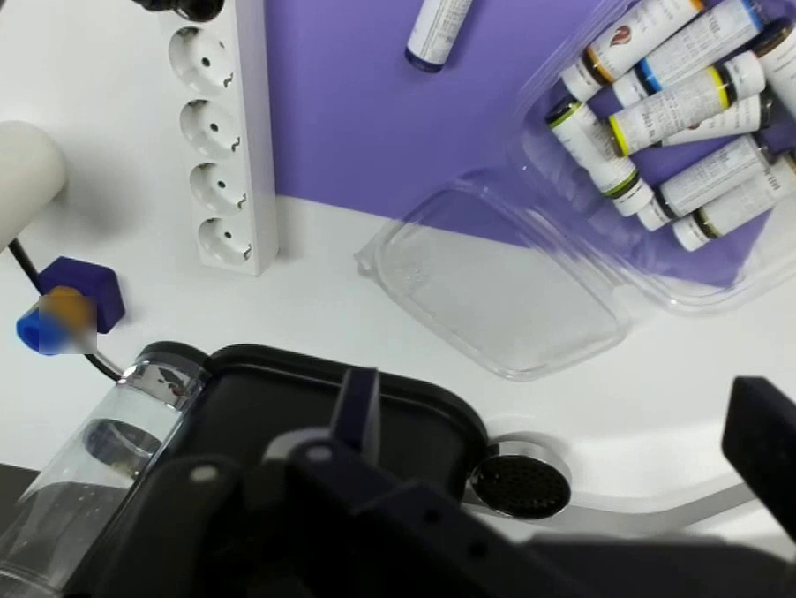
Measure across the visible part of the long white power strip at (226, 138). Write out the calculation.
Actual size: about 5.9 cm
Edge pixels: (178, 141), (271, 136)
Apparent size = sqrt((271 - 178)^2 + (141 - 136)^2) = 93 px
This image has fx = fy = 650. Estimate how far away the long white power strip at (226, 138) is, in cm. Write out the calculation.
Depth = focal length * actual size / apparent size = 650 * 5.9 / 93 = 41.2 cm
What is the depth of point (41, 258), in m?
0.573
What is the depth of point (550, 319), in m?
0.499
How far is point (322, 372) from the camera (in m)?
0.580
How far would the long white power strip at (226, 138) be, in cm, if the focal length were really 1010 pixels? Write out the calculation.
Depth = focal length * actual size / apparent size = 1010 * 5.9 / 93 = 64.1 cm
